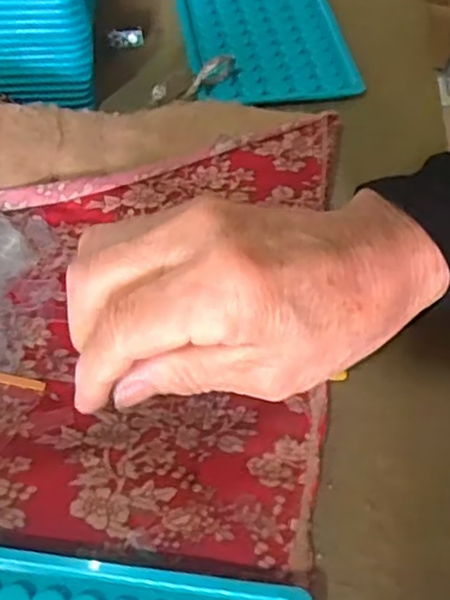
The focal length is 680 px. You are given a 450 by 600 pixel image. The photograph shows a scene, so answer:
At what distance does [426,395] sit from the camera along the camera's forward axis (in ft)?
0.961

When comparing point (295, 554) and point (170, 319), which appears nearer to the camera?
point (170, 319)

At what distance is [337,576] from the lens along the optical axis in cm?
25.0

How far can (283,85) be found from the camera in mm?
388

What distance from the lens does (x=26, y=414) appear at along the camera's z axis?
0.878ft

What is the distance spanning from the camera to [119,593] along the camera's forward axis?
0.739ft

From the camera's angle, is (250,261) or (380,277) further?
(380,277)

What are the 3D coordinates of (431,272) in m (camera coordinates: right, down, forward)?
(0.072, -0.010, 0.240)

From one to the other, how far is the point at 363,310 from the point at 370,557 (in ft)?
0.308

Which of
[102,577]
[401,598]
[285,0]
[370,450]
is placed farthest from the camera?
[285,0]

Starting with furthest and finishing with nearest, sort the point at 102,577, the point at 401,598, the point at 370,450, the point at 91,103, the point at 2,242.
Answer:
the point at 91,103, the point at 2,242, the point at 370,450, the point at 401,598, the point at 102,577

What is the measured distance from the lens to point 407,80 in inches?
16.30

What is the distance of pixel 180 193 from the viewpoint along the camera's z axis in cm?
32.8

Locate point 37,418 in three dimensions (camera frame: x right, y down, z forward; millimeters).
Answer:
(-73, 46, 267)

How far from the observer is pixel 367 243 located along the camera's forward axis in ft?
0.758

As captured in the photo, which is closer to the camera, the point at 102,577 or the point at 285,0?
the point at 102,577

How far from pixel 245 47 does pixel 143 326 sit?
0.838ft

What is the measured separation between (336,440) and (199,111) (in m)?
0.176

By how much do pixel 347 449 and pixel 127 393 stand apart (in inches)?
3.71

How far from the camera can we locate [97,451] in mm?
258

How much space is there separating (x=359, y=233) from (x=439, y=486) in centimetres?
10.7

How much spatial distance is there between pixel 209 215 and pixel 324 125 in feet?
0.512

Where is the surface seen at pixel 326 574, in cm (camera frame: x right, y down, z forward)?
(3.6, 9.7, 25.0)
